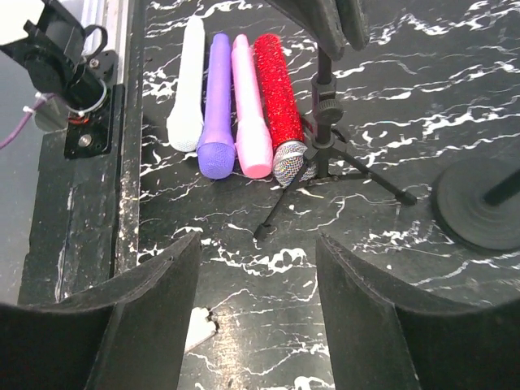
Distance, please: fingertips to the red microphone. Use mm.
245mm.
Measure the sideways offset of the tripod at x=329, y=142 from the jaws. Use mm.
Right by 66mm.
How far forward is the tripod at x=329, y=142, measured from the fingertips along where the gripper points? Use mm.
151mm.
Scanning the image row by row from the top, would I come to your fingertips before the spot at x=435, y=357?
Yes.
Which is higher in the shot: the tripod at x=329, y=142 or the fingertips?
The tripod at x=329, y=142.
